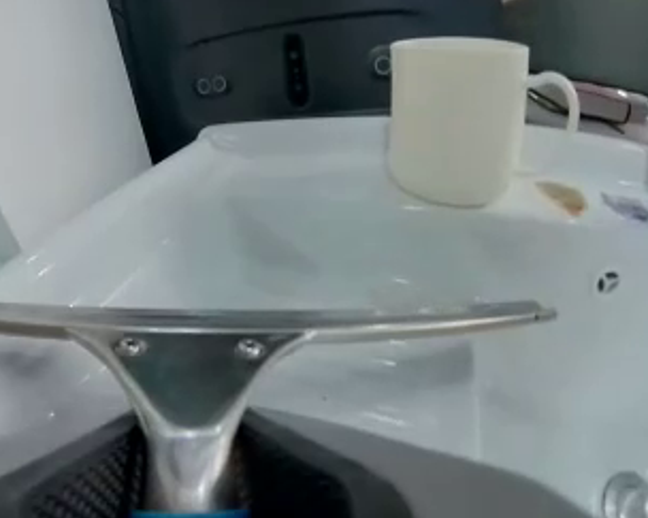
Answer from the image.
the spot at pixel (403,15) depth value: 333mm
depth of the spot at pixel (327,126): 290mm
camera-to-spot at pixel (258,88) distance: 386mm
